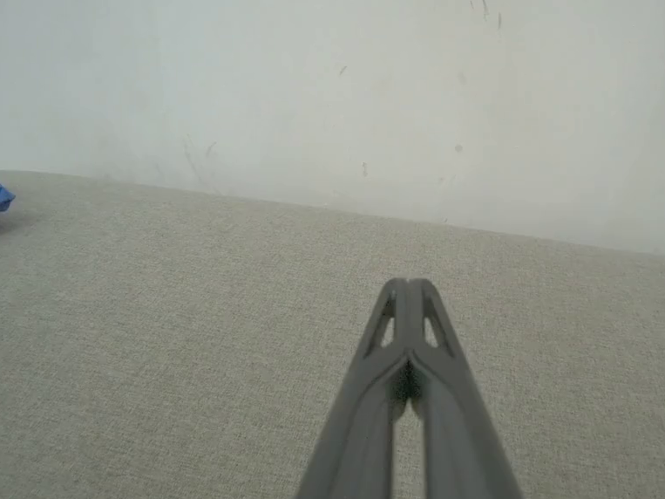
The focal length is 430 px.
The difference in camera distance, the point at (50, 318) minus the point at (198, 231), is -0.106 m.
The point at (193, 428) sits 0.251 m from the camera.
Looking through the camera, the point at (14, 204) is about 0.510 m away.
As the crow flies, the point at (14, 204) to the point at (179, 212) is 0.175 m.
